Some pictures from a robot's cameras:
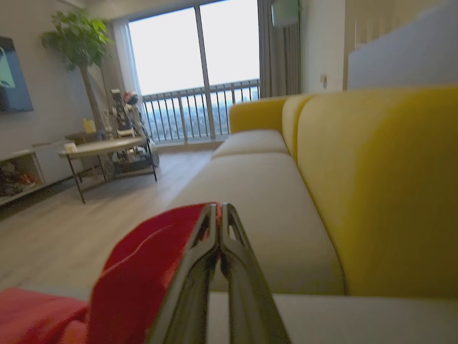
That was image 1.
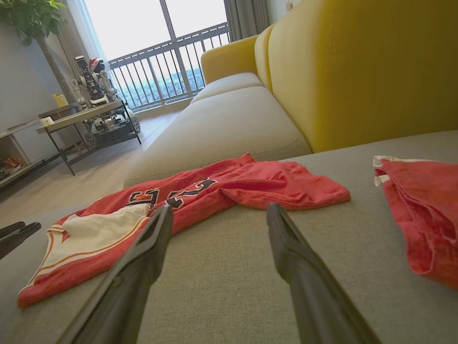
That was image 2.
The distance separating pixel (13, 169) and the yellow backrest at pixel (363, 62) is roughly 2.81 metres.
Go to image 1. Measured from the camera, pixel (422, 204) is 0.42 metres away.
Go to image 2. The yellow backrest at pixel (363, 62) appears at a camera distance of 0.49 metres.
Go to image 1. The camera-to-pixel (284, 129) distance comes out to 2.26 metres.
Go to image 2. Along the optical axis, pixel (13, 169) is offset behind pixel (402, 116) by 1.56 metres.
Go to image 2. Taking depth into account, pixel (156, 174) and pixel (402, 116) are 0.60 metres apart.
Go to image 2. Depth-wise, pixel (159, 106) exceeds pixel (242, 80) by 2.01 metres.
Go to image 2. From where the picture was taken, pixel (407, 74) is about 0.49 metres away.
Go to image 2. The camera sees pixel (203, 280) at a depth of 0.22 metres.
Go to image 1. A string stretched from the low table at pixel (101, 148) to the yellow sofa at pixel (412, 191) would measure 2.05 metres.
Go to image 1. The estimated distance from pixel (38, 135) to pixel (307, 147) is 2.86 metres.
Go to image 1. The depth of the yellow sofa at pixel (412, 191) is 0.42 metres.
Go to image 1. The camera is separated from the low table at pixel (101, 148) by 1.92 metres.
